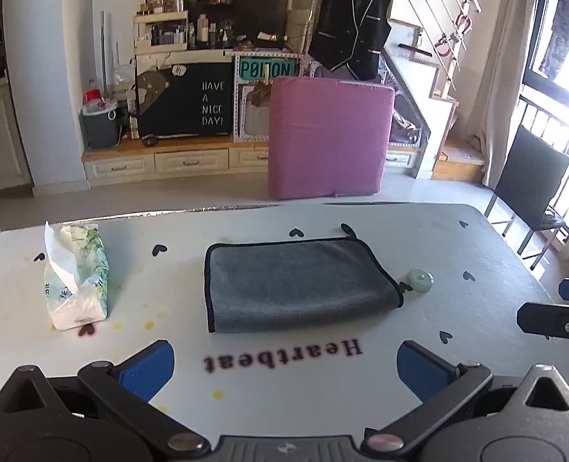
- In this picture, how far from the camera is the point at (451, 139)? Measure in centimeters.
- 287.6 centimeters
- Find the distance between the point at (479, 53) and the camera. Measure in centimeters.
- 239.5 centimeters
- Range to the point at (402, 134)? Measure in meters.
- 2.384 meters
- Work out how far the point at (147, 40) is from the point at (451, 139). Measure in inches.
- 105.8 inches
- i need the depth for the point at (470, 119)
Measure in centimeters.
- 283.7 centimeters
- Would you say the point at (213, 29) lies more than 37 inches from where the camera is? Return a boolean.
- true
